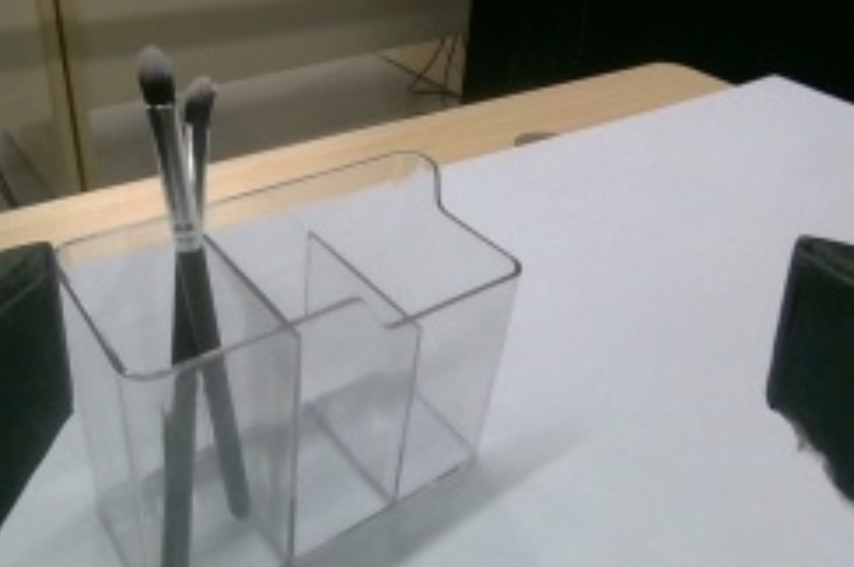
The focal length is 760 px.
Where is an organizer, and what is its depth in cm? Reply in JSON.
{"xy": [320, 260], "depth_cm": 25.0}
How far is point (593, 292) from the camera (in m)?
0.370
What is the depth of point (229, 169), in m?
0.497
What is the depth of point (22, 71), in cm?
136.8
